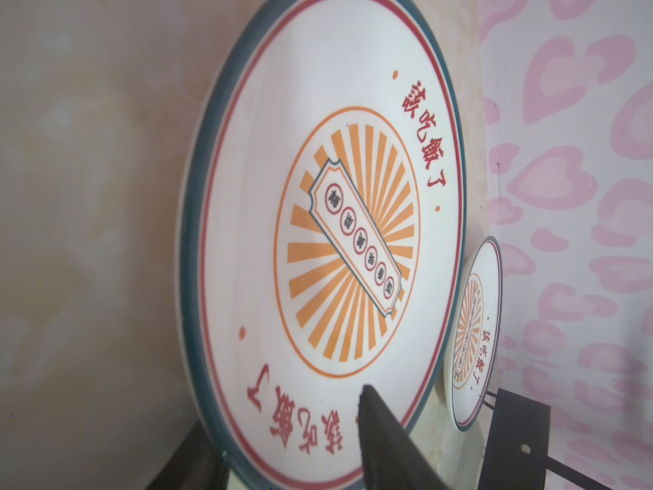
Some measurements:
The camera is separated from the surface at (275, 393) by 0.095 metres.
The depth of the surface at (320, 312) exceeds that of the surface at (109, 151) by 0.058 metres.
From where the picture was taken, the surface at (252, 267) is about 0.088 metres away.
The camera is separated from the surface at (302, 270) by 0.109 metres.
